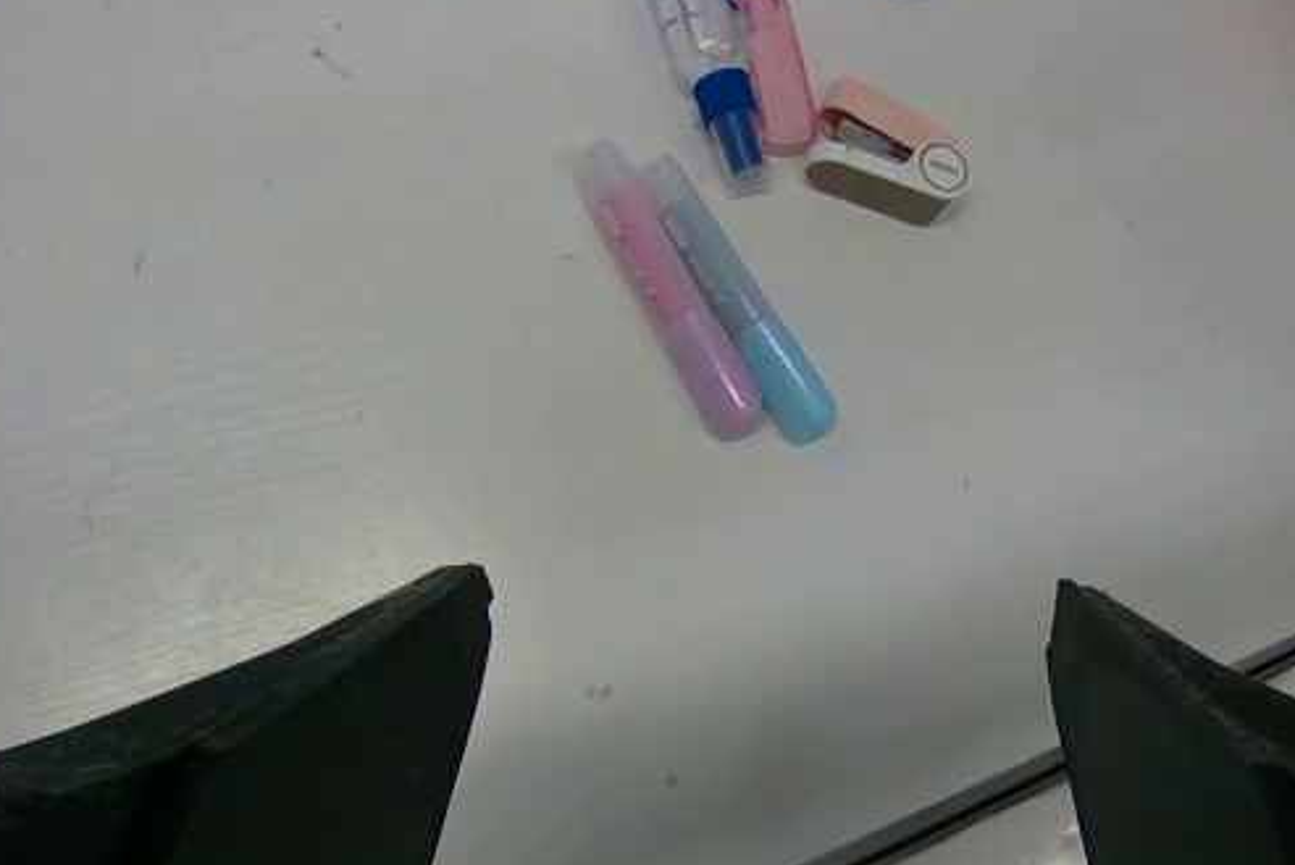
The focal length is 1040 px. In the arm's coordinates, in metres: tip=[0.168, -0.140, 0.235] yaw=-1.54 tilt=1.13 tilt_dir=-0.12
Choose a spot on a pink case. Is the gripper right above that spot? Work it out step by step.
Pink case: pixel (778, 59)
Going straight down, the gripper lands at: (591, 668)
Gap right in the image ≈ 0.059 m
Gap up in the image ≈ 0.239 m
Image right, in the arm's axes = (cos(yaw), sin(yaw)) = (cos(-1.54), sin(-1.54)) = (0.031, -1.000)
Image up, in the arm's axes = (-sin(yaw), cos(yaw)) = (1.000, 0.031)
Move = gap right · image right + gap up · image up = 0.059 · (0.031, -1.000) + 0.239 · (1.000, 0.031) = (0.241, -0.052) m
Target = tip + move = (0.168, -0.140) + (0.241, -0.052) = (0.409, -0.192) m
Length of the move = √(0.241² + (-0.052)²) = 0.247 m
Lined up (within 0.02 m)? 0.247 ≥ 0.02, so no
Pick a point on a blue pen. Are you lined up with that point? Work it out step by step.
Blue pen: pixel (794, 393)
Going straight down, the gripper lands at: (591, 668)
Gap right in the image ≈ 0.066 m
Gap up in the image ≈ 0.100 m
Image right, in the arm's axes = (cos(yaw), sin(yaw)) = (cos(-1.54), sin(-1.54)) = (0.031, -1.000)
Image up, in the arm's axes = (-sin(yaw), cos(yaw)) = (1.000, 0.031)
Move = gap right · image right + gap up · image up = 0.066 · (0.031, -1.000) + 0.100 · (1.000, 0.031) = (0.102, -0.063) m
Target = tip + move = (0.168, -0.140) + (0.102, -0.063) = (0.270, -0.203) m
Length of the move = √(0.102² + (-0.063)²) = 0.120 m
Lined up (within 0.02 m)? 0.120 ≥ 0.02, so no
